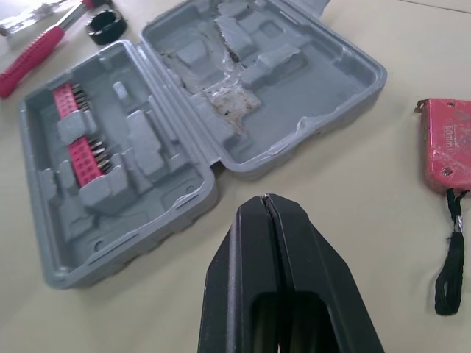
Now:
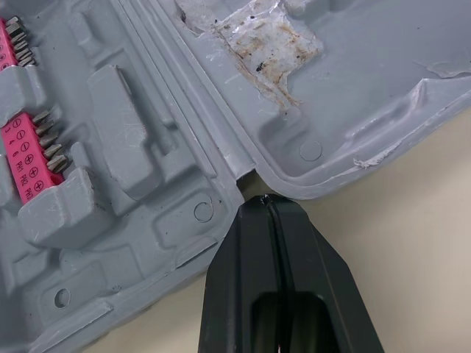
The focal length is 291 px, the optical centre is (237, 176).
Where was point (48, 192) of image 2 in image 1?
[100, 178]
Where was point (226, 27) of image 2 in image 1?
[209, 92]
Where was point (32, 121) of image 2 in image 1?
[88, 142]
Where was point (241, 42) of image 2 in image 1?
[217, 100]
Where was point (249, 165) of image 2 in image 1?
[216, 158]
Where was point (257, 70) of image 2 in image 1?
[225, 115]
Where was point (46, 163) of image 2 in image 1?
[97, 164]
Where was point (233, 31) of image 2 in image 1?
[213, 94]
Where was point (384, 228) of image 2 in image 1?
[291, 194]
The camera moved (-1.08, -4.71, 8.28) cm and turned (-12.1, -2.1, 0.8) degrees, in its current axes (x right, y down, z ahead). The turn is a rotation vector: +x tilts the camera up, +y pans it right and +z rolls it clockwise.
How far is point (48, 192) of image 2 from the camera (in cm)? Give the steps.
Match in image 1: (100, 178)
Lens distortion: small
Corrected for the turn = (100, 178) rotated by (12.1, 2.1, -0.8) degrees = (110, 118)
Disparity in y = 118 - 192 = -74 px
Pixels from centre = 118 - 176 = -58 px
Depth = (focal length * move down - pixels from centre * move ahead) / disparity = (291 * (-4.71) - (-58) * 8.28) / (-74) = (-1370.61 - (-480.24)) / (-74) = -890.37 / (-74) = 12.0 cm
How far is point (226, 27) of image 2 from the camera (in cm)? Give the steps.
Match in image 1: (209, 92)
Lens distortion: small
Corrected for the turn = (209, 92) rotated by (12.1, 2.1, -0.8) degrees = (216, 21)
Disparity in x = 216 - 226 = -10 px
Pixels from centre = 216 - 237 = -21 px
Depth = (focal length * move right - pixels from centre * move ahead) / disparity = (291 * (-1.08) - (-21) * 8.28) / (-10) = (-314.28 - (-173.88)) / (-10) = -140.4 / (-10) = 14.0 cm
